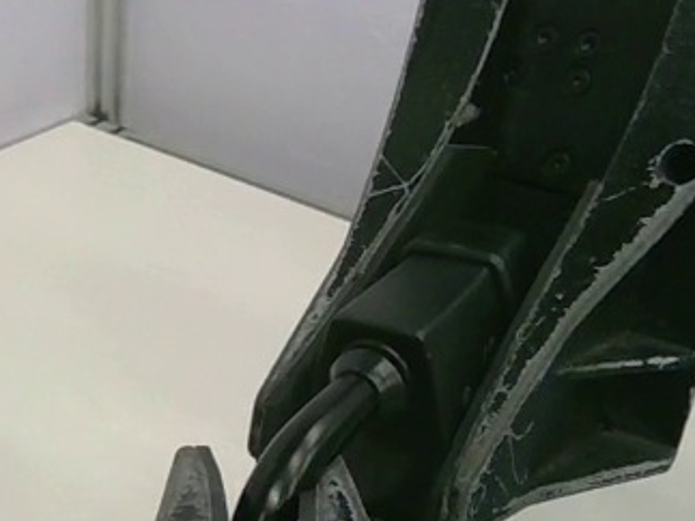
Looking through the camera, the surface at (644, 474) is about 19.2 cm away.
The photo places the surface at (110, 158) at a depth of 87.2 cm.
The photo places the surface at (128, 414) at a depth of 56.4 cm.
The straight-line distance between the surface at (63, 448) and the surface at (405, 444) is 42.4 cm.
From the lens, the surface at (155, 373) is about 60.3 cm away.
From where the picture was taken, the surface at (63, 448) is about 52.6 cm away.
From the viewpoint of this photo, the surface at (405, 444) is 14.8 cm away.
